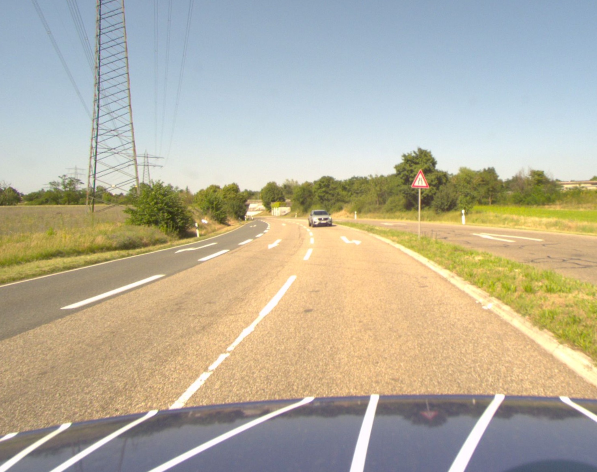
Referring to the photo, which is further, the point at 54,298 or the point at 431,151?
the point at 431,151

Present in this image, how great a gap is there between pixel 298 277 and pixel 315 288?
4.88 feet

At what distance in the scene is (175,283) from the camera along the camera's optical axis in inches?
390

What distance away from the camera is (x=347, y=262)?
37.4 feet

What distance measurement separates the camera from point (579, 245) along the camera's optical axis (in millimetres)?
11667

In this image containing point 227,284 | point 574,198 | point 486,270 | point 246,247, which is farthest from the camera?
point 574,198

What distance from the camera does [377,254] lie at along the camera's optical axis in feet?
41.8

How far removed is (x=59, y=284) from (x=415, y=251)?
31.9 ft

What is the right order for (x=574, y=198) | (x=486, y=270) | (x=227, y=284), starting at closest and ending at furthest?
(x=486, y=270), (x=227, y=284), (x=574, y=198)

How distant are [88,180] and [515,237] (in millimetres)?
57298

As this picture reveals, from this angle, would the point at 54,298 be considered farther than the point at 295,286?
Yes

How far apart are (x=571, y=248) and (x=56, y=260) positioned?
726 inches

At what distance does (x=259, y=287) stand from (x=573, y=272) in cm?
716

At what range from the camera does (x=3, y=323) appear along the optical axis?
7238 mm

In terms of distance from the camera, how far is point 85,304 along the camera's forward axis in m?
8.29

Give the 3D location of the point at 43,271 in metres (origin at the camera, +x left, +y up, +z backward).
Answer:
(7.37, -0.98, -13.08)

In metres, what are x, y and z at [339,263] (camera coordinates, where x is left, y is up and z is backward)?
(-1.38, -0.83, -11.45)

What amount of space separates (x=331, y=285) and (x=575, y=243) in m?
10.8

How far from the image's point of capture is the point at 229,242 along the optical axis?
72.4ft

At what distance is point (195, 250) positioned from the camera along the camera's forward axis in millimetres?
18125

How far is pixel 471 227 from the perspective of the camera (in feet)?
79.9

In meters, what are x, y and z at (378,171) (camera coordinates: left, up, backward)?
(-13.04, 10.24, -56.83)

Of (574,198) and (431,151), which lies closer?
(431,151)
